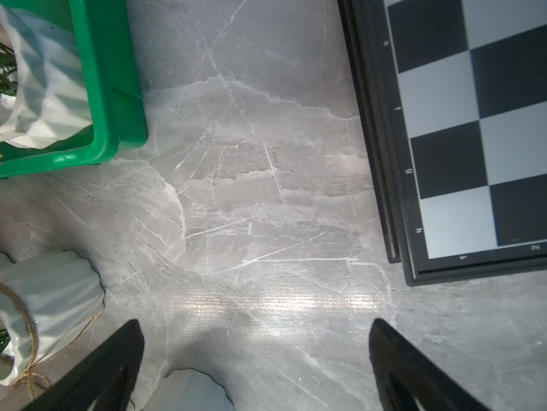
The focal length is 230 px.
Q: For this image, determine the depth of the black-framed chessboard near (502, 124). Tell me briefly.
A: I'd estimate 5 inches.
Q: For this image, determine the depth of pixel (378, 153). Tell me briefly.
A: I'd estimate 7 inches.
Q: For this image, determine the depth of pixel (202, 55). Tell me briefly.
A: I'd estimate 7 inches.
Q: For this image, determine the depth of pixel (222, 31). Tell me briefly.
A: I'd estimate 7 inches.
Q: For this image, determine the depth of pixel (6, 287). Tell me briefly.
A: I'd estimate 7 inches.
